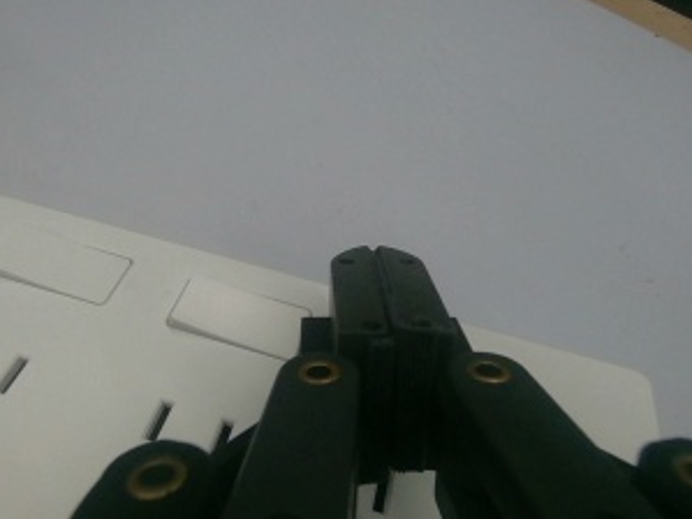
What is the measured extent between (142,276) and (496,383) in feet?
0.269

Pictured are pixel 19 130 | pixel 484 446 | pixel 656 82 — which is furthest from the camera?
pixel 656 82

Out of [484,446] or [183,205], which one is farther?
[183,205]

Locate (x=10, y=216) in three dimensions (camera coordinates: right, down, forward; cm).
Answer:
(-8.3, -1.1, 11.9)

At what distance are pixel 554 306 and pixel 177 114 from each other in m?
0.150

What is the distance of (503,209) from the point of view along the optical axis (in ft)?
0.597

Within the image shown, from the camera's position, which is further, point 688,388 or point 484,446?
point 688,388

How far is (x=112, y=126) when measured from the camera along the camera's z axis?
18.0cm

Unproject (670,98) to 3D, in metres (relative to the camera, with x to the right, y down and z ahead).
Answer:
(0.153, -0.076, 0.246)

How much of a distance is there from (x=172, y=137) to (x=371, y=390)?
139 millimetres

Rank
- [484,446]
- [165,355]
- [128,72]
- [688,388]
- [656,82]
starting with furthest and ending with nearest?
[656,82], [128,72], [688,388], [165,355], [484,446]

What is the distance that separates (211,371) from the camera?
0.103 m

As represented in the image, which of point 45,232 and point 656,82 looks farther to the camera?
point 656,82

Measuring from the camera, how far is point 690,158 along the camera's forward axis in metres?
0.218

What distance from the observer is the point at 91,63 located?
20.2cm

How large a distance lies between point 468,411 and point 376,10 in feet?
0.820

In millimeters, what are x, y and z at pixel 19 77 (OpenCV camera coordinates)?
(-129, -72, 190)

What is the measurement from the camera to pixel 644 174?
0.677 ft

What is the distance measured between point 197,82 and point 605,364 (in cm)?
17.7

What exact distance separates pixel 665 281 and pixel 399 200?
0.299 feet

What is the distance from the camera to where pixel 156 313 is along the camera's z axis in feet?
0.356

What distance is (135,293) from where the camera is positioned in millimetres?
111

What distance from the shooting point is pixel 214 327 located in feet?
0.355
